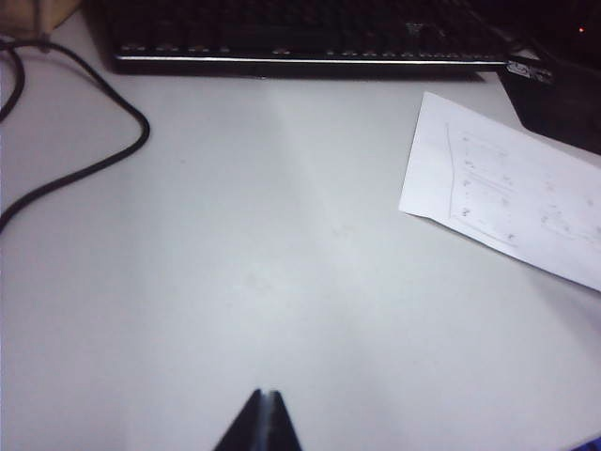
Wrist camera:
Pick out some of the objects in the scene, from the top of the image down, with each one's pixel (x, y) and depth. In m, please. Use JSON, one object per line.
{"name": "black keyboard", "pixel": [332, 38], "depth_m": 0.373}
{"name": "white paper sheet", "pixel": [490, 182], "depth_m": 0.360}

